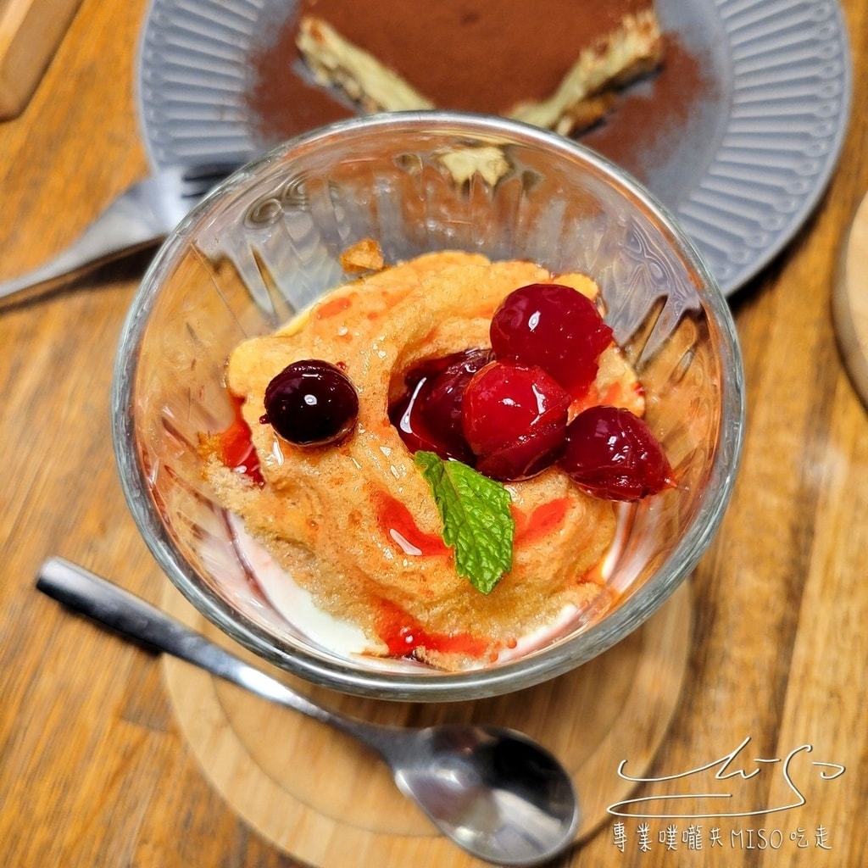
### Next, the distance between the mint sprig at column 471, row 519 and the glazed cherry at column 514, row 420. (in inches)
That's roughly 0.7in.

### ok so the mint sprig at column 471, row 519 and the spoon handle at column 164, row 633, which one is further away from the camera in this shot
The farther one is the spoon handle.

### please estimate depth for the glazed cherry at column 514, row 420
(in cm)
About 23.0cm from the camera.

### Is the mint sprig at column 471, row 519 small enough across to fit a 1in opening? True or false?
true

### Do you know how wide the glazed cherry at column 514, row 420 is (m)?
I'd estimate 0.018m.

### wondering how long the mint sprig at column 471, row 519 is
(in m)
close to 0.024m

